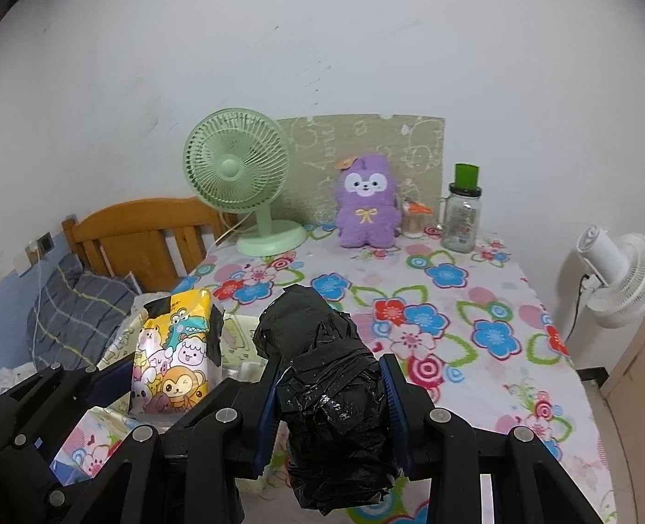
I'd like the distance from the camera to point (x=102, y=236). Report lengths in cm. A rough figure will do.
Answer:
around 90 cm
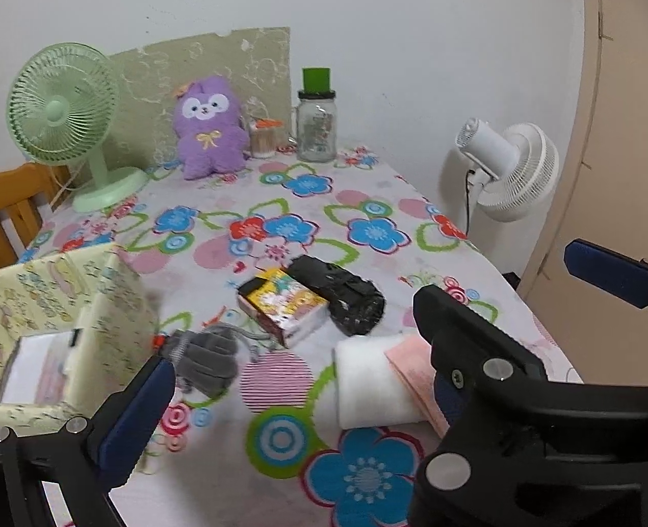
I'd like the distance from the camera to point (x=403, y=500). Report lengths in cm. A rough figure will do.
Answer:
around 16 cm
